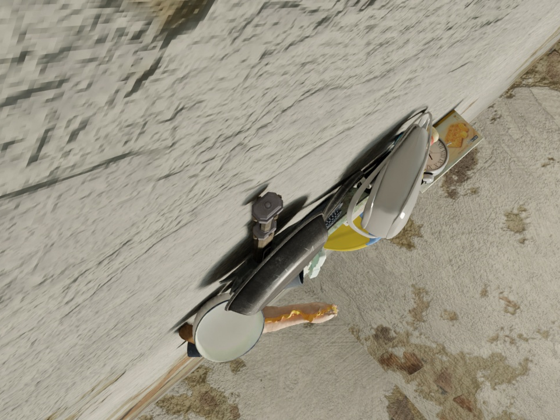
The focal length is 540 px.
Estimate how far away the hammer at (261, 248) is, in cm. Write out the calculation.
Edges: (279, 194), (224, 291)
True size across the view: about 13.3 cm
Size in pixels = sqrt((279 - 224)^2 + (291 - 194)^2) = 112 px
Depth = focal length * true size / size in pixels = 540 * 13.3 / 112 = 64.1 cm
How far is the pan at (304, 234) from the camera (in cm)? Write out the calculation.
Edges: (227, 309), (363, 174)
True size across the view: about 28.6 cm
Size in pixels = sqrt((363 - 227)^2 + (309 - 174)^2) = 192 px
Depth = focal length * true size / size in pixels = 540 * 28.6 / 192 = 80.4 cm
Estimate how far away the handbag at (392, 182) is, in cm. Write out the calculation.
Edges: (431, 114), (354, 230)
True size across the view: about 23.3 cm
Size in pixels = sqrt((431 - 354)^2 + (230 - 114)^2) = 139 px
Depth = focal length * true size / size in pixels = 540 * 23.3 / 139 = 90.5 cm
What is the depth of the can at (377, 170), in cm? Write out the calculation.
Edges: (388, 151), (363, 190)
True size across the view: about 8.5 cm
Size in pixels = sqrt((388 - 363)^2 + (190 - 151)^2) = 46 px
Depth = focal length * true size / size in pixels = 540 * 8.5 / 46 = 99.8 cm
